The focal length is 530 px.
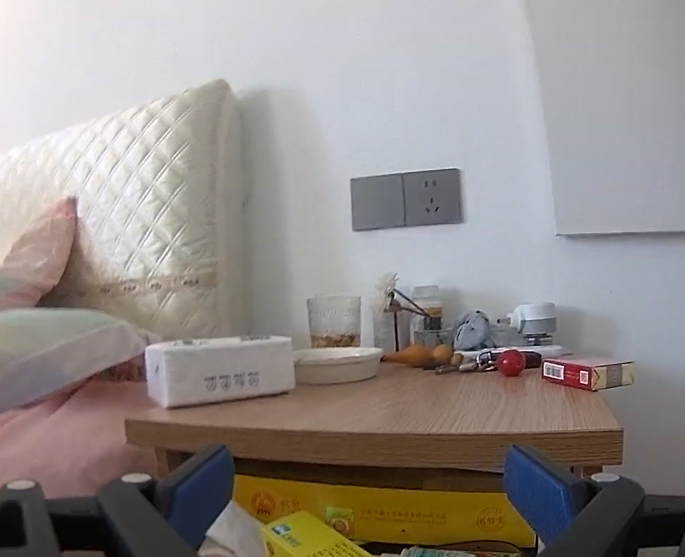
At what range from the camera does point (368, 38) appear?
33.27 inches

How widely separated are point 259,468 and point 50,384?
277 mm

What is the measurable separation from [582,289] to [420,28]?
497mm

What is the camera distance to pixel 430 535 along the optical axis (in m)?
0.39

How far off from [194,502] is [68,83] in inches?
48.81

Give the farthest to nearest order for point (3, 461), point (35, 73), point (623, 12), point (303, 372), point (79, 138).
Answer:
1. point (35, 73)
2. point (79, 138)
3. point (623, 12)
4. point (303, 372)
5. point (3, 461)

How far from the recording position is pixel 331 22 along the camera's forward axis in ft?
2.84

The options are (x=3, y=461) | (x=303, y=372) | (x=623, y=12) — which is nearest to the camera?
(x=3, y=461)

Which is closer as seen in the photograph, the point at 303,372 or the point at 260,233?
the point at 303,372

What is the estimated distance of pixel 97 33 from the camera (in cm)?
103.9

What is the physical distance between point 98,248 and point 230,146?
0.28 metres

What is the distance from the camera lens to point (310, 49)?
878 mm

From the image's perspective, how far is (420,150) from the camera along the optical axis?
0.81 metres

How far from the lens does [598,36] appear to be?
2.296 feet

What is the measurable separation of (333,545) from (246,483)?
0.445 feet

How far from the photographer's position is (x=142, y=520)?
73 mm

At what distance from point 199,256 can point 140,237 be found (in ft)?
0.37

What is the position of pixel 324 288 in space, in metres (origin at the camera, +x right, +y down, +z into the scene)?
(-0.029, 0.016, 0.857)

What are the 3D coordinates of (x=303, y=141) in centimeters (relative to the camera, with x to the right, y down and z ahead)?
(-6.7, -23.2, 87.7)

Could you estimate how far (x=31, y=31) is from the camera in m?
1.12

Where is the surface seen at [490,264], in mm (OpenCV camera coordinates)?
(221, -22, 776)

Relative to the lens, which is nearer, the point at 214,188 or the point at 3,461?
the point at 3,461
